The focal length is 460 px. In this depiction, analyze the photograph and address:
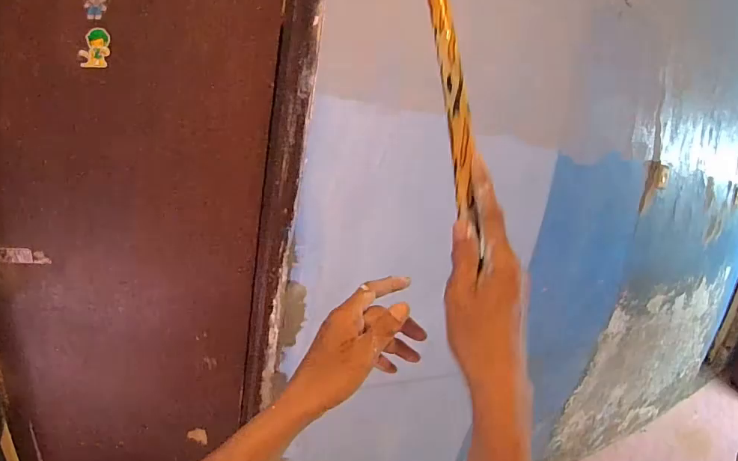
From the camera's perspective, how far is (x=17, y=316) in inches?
36.90

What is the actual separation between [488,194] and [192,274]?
0.813m

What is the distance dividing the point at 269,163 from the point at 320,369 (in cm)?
62.9

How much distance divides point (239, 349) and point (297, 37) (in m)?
0.739

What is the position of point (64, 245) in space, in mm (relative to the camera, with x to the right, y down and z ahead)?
(-706, 44, 913)

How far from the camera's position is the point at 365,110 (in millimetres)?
913

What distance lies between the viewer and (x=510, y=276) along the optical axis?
0.335 metres

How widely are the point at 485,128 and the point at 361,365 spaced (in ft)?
2.426

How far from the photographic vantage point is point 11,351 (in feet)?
3.119

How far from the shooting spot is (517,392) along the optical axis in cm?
31.5

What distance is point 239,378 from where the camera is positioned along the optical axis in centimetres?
111.1

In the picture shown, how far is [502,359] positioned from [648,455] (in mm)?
2729

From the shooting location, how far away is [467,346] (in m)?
0.323

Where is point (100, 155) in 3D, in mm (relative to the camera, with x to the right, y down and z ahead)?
(-578, -163, 874)

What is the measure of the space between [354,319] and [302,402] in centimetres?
8.9

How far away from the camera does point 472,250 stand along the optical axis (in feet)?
1.178

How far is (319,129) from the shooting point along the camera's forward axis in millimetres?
883

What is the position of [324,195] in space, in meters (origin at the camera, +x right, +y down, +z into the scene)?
(-0.090, -0.071, 0.932)
